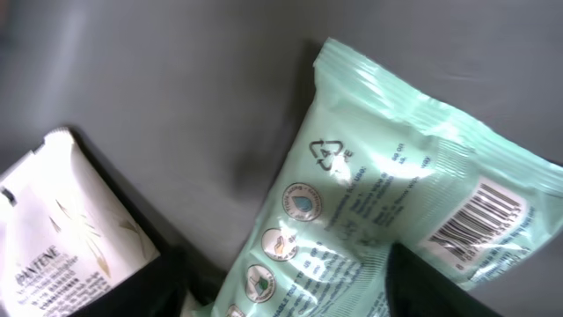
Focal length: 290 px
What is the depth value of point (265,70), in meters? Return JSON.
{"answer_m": 0.098}
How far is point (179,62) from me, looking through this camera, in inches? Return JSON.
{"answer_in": 4.1}
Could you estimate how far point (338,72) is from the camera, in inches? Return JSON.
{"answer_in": 3.7}
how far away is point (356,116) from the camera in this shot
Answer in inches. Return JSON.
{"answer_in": 3.8}
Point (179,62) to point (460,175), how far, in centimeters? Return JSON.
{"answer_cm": 10.5}
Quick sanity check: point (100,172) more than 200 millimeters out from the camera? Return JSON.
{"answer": false}
